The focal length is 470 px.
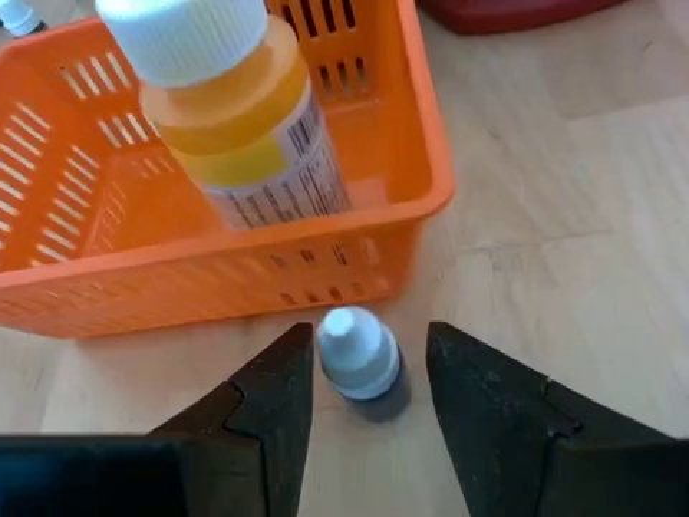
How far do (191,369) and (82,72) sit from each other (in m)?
0.125

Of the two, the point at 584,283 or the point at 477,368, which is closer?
the point at 477,368

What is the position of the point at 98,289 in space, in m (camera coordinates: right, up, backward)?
(-0.062, -0.008, -0.113)

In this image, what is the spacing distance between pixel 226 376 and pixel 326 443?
39mm

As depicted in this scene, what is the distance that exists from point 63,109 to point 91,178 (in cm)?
2.9

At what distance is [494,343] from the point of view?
13.1 cm

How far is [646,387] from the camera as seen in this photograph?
117 millimetres

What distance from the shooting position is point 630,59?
0.172 metres

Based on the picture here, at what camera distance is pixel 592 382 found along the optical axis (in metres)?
0.120

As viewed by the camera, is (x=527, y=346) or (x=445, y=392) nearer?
(x=445, y=392)

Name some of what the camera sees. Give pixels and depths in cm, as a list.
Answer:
- small white-capped dropper bottle (356,356): 9.3 cm
- yellow squeeze bottle (233,106): 8.4 cm

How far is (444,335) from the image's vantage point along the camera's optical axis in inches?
3.82

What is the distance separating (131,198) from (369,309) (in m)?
0.117

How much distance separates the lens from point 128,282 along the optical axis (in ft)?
0.364

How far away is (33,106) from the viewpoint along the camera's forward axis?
17.4 centimetres

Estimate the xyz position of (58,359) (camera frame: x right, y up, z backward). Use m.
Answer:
(-0.103, -0.036, -0.161)

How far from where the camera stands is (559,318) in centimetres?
13.0

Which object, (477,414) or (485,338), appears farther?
(485,338)
